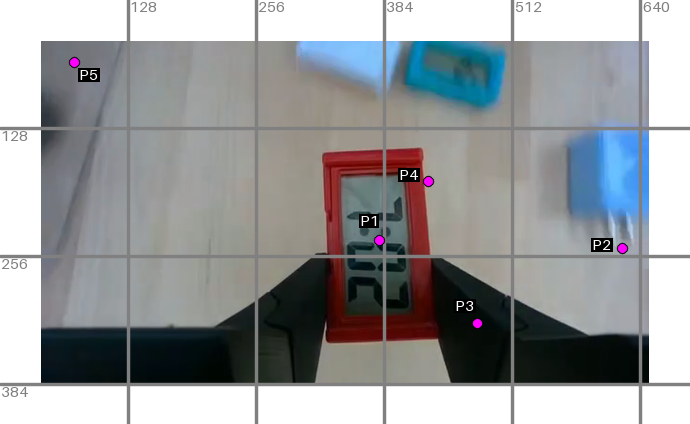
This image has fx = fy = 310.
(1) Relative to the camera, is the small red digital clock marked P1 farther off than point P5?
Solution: no
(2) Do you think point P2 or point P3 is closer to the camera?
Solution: Of point P3 and point P2, the one nearer the lens is point P3.
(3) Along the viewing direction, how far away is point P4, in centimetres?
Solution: The depth of point P4 is 20.4 cm.
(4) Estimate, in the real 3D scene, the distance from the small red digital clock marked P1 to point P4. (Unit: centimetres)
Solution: Going straight from the small red digital clock marked P1 to point P4 covers 11.8 cm.
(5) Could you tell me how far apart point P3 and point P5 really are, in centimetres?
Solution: The vector from point P3 to point P5 has a length of 25.9 cm.
